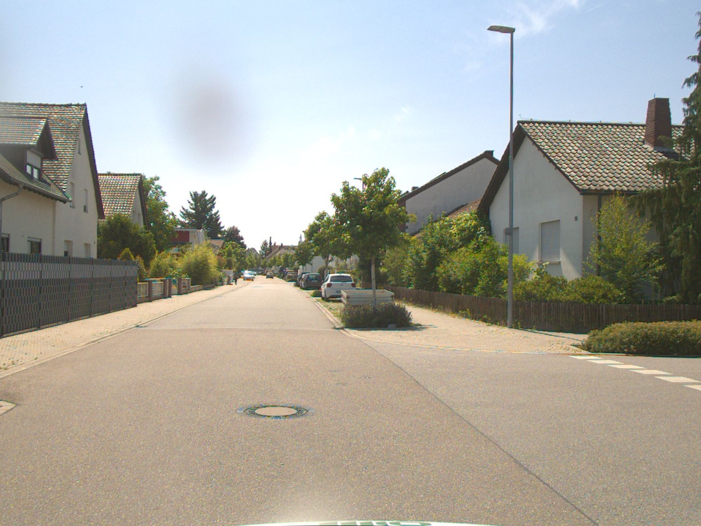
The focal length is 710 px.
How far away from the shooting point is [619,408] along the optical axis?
8.45 m

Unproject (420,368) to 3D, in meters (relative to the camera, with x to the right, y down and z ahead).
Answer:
(1.15, 1.65, 11.66)

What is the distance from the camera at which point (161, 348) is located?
1477 centimetres

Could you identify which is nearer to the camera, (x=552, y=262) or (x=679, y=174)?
(x=679, y=174)

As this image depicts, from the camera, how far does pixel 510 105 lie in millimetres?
19854

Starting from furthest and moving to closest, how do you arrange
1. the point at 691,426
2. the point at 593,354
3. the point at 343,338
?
the point at 343,338
the point at 593,354
the point at 691,426

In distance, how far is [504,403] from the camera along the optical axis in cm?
868

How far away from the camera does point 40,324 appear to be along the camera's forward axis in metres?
18.4

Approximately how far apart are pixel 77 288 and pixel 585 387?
16739mm

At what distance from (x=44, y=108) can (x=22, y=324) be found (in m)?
20.6

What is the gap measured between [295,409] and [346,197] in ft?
46.5

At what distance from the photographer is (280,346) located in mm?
15129

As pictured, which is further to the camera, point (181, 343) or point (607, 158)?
point (607, 158)

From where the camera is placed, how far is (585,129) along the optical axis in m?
26.5

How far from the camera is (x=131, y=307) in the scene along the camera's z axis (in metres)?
29.7

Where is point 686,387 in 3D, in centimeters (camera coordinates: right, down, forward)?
(479, 169, 1019)

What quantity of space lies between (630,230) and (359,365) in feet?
36.2

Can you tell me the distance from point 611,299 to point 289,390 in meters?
12.2

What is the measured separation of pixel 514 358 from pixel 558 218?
11319mm

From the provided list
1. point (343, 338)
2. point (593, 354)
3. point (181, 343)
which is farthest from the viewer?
point (343, 338)

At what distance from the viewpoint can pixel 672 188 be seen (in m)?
20.1

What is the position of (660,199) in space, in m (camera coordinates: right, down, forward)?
(8.86, -1.73, 20.34)

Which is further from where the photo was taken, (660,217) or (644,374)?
(660,217)
